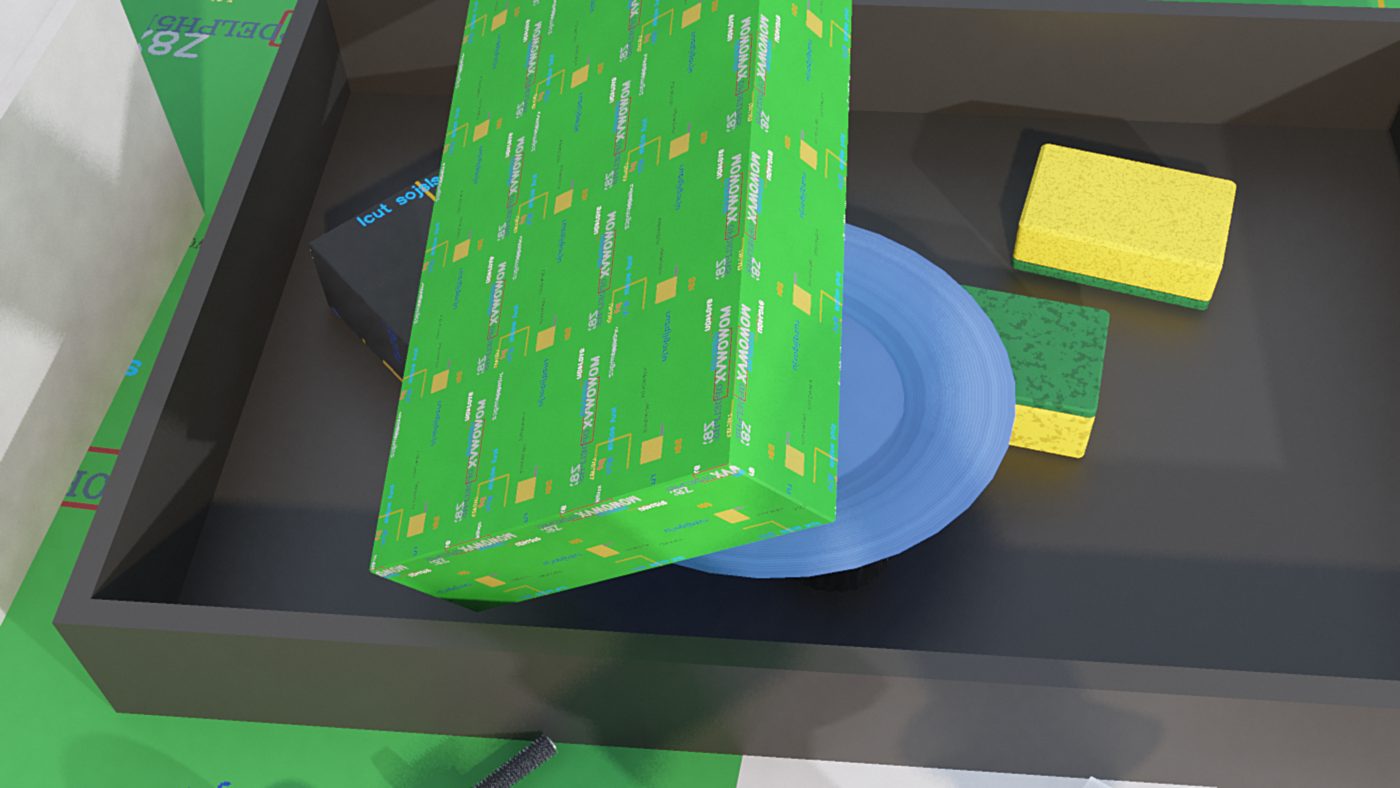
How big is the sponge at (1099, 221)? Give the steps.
Actual size ≈ 9.7 cm
Opposite edges: (1024, 206), (1224, 247)
Size in pixels = √((1224 - 1024)² + (247 - 206)²) = 204 px
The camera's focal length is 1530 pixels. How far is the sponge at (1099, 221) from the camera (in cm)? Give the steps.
Depth = focal length × actual size / size in pixels = 1530 × 9.7 / 204 = 72.7 cm
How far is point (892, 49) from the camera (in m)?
0.818
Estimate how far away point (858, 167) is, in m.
0.825
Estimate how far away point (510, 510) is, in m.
0.532
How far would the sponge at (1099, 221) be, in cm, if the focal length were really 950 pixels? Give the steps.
Depth = focal length × actual size / size in pixels = 950 × 9.7 / 204 = 45.2 cm
